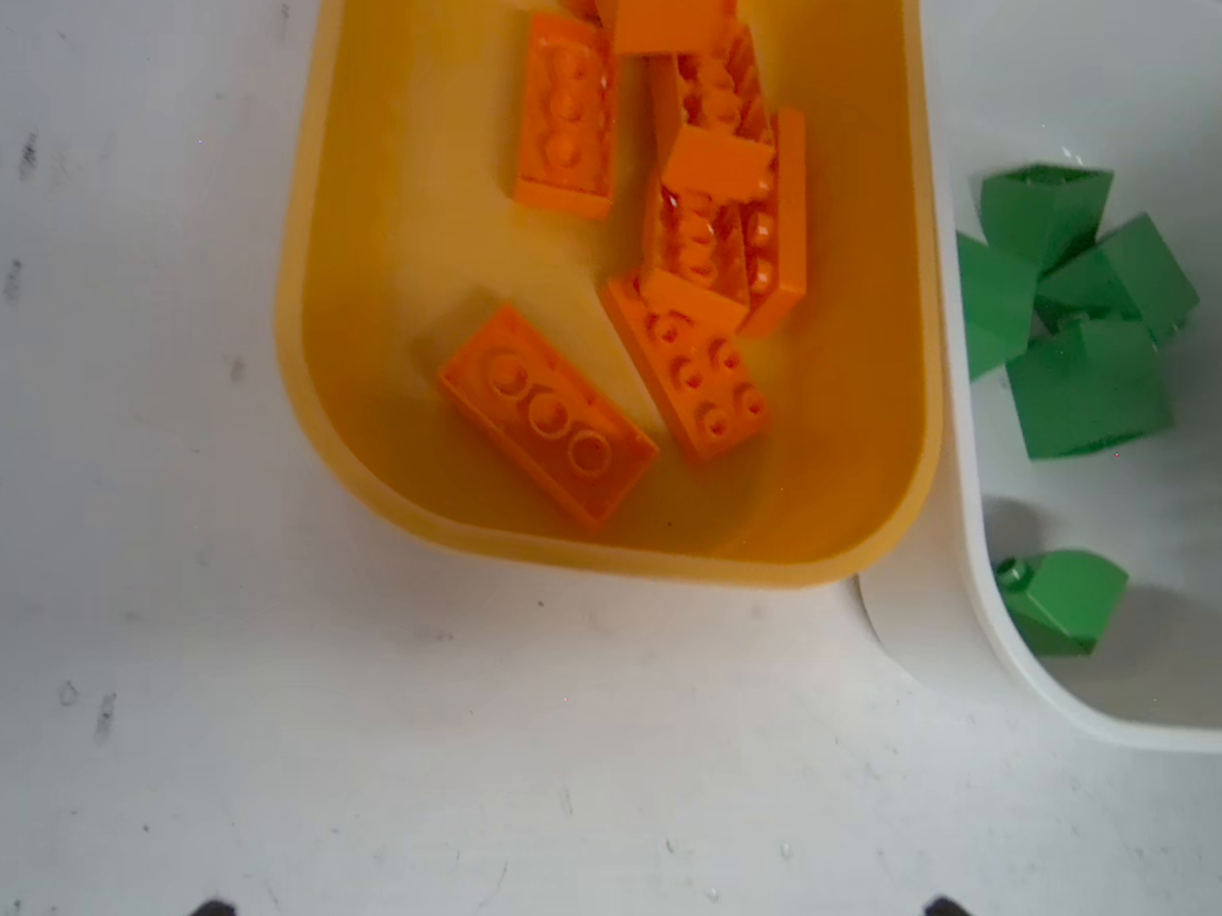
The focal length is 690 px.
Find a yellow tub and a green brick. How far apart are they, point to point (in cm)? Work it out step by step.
Yellow tub: pixel (409, 245), depth ≈ 22.1 cm
Green brick: pixel (1086, 382), depth ≈ 24.0 cm
Gap in the image plane ≈ 23.3 cm
Depth gap = 24.0 - 22.1 = 1.9 cm
Distance = sqrt(gap in the image plane^2 + depth gap^2) = sqrt(23.3^2 + 1.9^2) = 23.4 cm
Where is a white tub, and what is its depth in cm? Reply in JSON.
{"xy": [1086, 66], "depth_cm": 26.5}
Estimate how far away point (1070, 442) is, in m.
0.249
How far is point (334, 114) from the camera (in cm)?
15.9
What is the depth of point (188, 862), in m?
0.178
